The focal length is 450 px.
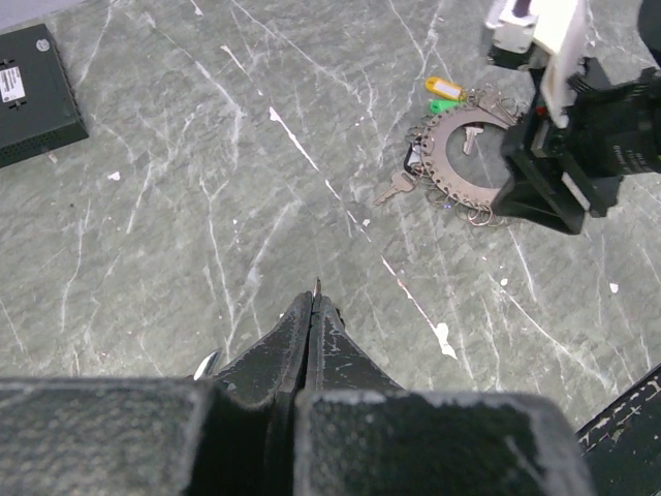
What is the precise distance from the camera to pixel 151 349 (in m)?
0.381

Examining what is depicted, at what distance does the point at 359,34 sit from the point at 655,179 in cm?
37.5

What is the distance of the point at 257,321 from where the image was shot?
0.395 m

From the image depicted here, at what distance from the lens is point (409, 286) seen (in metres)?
0.413

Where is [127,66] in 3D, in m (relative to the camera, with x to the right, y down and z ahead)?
(-0.235, -0.210, 0.516)

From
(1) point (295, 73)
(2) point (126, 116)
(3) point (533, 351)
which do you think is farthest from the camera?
(1) point (295, 73)

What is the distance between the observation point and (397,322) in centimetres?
39.8

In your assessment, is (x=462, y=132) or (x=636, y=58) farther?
(x=636, y=58)

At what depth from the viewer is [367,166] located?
0.467 m

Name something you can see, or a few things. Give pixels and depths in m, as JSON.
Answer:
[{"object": "black box", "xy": [16, 67], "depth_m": 0.478}]

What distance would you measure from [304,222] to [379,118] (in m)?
0.155

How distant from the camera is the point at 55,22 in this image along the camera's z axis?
1.782 ft

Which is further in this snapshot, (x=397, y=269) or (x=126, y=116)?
(x=126, y=116)

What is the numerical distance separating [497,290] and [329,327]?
0.341 metres

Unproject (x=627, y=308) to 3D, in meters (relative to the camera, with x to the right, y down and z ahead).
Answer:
(0.278, 0.057, 0.410)

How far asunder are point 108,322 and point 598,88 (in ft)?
1.353

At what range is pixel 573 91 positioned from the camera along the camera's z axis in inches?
10.56

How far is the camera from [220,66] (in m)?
0.520
